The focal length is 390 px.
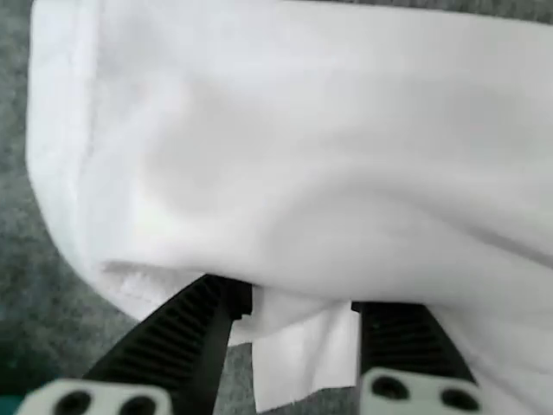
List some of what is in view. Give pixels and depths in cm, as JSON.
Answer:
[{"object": "white shirt", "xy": [302, 156], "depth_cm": 11.7}]

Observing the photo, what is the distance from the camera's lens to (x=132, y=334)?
3.59 inches

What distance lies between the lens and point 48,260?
13.8cm

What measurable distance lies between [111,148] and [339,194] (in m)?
0.070

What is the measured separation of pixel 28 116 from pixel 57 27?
0.098ft

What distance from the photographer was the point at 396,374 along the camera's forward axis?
0.077 m

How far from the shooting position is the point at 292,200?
0.382ft

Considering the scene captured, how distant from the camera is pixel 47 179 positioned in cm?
12.3

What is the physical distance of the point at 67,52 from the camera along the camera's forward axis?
117mm

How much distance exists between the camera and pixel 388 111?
117mm

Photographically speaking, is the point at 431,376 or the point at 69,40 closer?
the point at 431,376

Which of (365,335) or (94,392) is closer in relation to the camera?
(94,392)

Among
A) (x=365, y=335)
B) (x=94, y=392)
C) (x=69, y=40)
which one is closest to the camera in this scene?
(x=94, y=392)

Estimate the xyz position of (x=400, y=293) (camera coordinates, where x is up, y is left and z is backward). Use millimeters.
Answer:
(-25, -36, -116)

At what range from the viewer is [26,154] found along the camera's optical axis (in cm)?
12.8

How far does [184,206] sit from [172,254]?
0.015 metres

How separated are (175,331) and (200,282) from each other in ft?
0.069

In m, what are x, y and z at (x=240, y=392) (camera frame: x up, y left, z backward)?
(-0.068, 0.013, -0.147)
